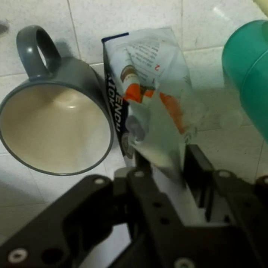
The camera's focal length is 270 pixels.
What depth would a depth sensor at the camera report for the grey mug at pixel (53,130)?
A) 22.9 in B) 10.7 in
B
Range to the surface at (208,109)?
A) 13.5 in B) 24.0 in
A
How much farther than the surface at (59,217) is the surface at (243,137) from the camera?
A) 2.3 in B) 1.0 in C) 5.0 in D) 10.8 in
D
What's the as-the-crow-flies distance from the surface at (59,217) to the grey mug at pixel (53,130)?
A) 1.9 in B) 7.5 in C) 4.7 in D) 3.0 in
B
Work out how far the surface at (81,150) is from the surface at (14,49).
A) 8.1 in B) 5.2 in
B
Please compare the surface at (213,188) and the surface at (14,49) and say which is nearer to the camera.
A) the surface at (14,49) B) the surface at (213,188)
B
